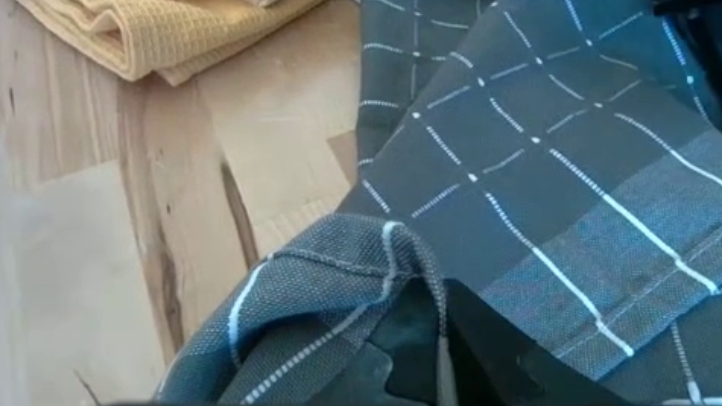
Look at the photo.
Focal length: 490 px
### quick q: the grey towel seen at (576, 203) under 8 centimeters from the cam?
Nope

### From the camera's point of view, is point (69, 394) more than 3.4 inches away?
Yep

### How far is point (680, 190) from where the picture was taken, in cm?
Point (680, 190) sits about 15.7 centimeters away.

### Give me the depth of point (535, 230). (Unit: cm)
The camera is 15.7 centimeters from point (535, 230).

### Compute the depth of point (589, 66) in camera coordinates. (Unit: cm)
19.9 centimeters.

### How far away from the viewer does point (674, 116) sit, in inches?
It's about 7.0 inches away.

